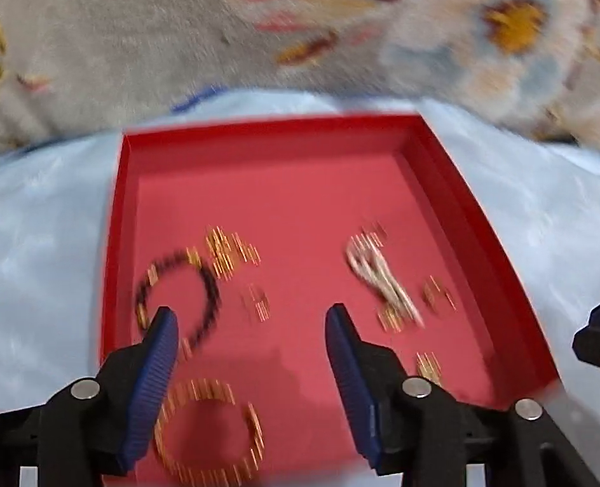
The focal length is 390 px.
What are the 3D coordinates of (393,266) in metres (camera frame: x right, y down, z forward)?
(0.067, 0.017, 0.274)

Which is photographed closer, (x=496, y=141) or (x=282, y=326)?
(x=282, y=326)

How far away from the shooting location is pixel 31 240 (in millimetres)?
254

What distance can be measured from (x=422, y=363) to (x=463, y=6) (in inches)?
11.05

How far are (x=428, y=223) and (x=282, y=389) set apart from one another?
17.0 centimetres

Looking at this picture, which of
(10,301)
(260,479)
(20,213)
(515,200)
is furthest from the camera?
(515,200)

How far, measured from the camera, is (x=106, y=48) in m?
0.28

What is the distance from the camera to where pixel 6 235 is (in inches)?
9.92

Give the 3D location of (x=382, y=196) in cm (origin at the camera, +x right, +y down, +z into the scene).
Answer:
(6.7, -3.7, 31.2)

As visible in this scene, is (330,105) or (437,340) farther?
(330,105)

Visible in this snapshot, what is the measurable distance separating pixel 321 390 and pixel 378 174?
0.615 ft

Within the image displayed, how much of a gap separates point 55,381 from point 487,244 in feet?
0.96

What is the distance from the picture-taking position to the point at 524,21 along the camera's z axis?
26.9 centimetres

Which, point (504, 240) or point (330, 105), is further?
point (330, 105)

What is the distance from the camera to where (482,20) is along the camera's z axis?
10.76 inches

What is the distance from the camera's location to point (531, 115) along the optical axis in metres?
0.37

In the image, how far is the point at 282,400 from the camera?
0.21m

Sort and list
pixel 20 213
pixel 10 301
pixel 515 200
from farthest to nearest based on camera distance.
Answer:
pixel 515 200, pixel 20 213, pixel 10 301

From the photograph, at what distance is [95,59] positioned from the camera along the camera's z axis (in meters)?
0.28

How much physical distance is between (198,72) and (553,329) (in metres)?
0.37

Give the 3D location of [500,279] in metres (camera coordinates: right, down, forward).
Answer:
(0.132, 0.026, 0.233)

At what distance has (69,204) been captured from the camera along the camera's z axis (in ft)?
0.93

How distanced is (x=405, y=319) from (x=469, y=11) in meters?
0.26
